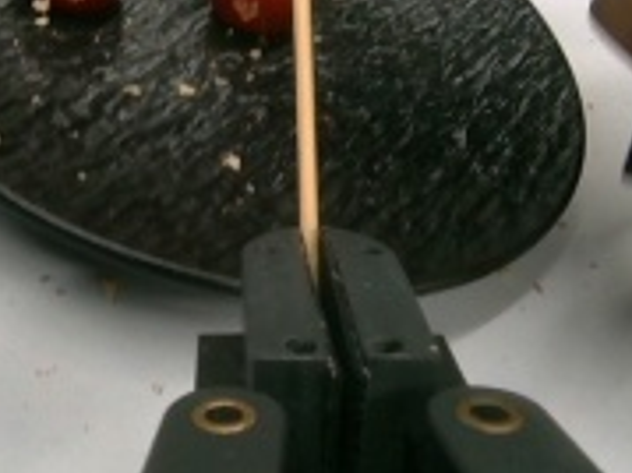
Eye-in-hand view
From this vantage point, how far off is the surface at column 174, row 287? A rough figure will do.

17 cm

Report the depth value at the black round plate seen at column 439, row 93. A rough figure will do.

24 cm

What's the depth of the surface at column 203, row 446 in this frame? A rough figure will do.

7 cm

Tell me which of the surface at column 549, row 54 and the surface at column 291, row 255 is more distant from the lens.

the surface at column 549, row 54

Measure the black round plate seen at column 439, row 93 to the surface at column 174, row 287, straight line. A rough figure will do.

11 cm

The surface at column 178, row 245 vs the surface at column 425, row 90, which is nearer the lens?

the surface at column 178, row 245

How far is the surface at column 132, row 411 from where the picture was taken? A rough figure will do.

15 cm

